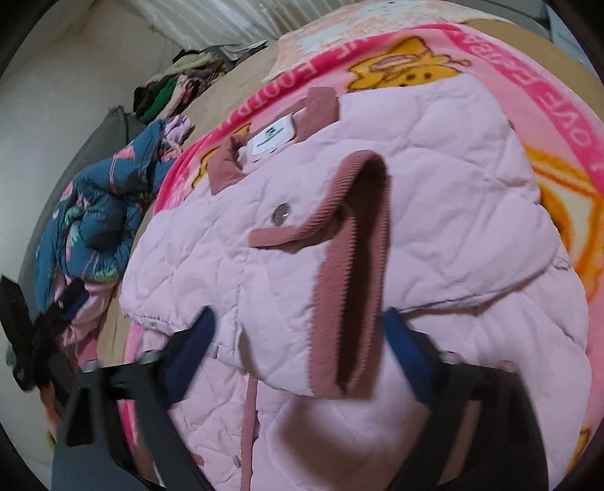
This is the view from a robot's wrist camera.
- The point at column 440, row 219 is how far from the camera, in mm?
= 117
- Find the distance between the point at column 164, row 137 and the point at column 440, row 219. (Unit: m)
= 1.008
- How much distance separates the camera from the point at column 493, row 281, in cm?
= 9.3
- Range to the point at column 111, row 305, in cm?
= 67.0
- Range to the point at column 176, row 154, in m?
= 0.723
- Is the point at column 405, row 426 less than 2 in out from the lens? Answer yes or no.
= no
